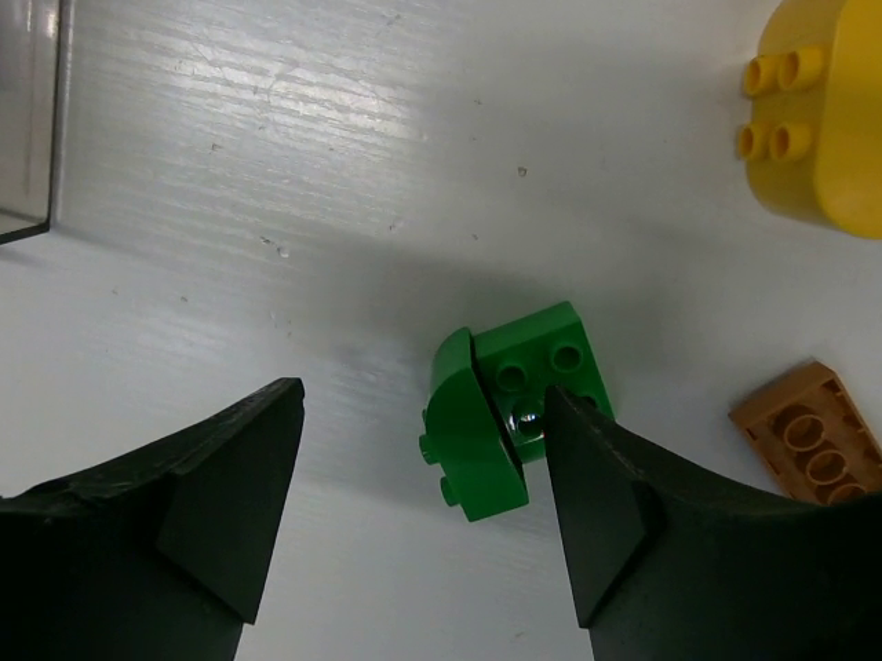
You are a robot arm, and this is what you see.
The gripper is over the orange lego at x=804, y=426 and must go to the green lego at x=491, y=378. Which way across the image should it move, left or right?

Left

To set a cup down right next to the orange lego at x=804, y=426, which side of the image should it go on, right or left?

Right

